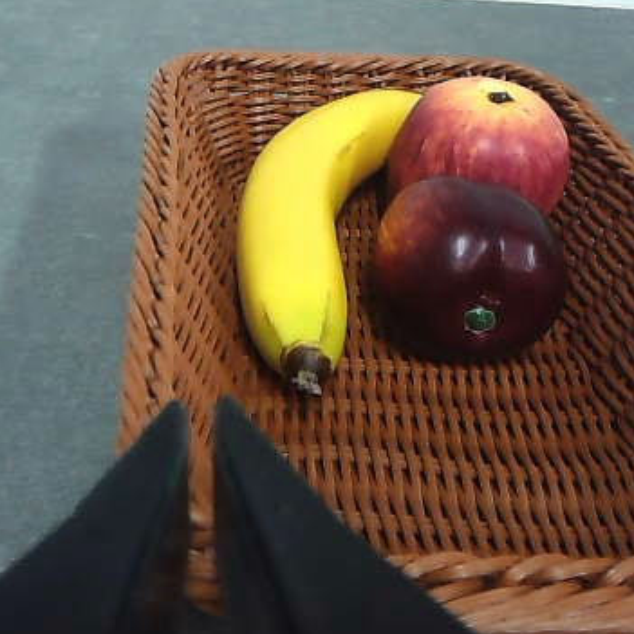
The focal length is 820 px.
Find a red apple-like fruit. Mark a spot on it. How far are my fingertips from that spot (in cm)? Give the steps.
Where the fingertips would meet: pixel (208, 423), depth ~ 12.3 cm
Red apple-like fruit: pixel (486, 130), depth ~ 31.3 cm
Ahead = object depth - fingertip depth = 31.3 - 12.3 = 19.0 cm
Right of the fingertips ~ 10.8 cm
Down from the fingertips ~ -6.6 cm
Total distance = sqrt(ahead**2 + right**2 + down**2) = sqrt(19.0**2 + 10.8**2 + (-6.6)**2) = 22.8 cm
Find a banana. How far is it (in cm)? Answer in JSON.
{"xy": [289, 275], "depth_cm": 27.0}
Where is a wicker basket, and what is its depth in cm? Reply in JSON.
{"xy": [571, 488], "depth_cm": 25.0}
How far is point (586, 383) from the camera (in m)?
0.288
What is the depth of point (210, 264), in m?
0.302
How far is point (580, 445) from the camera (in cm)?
26.5
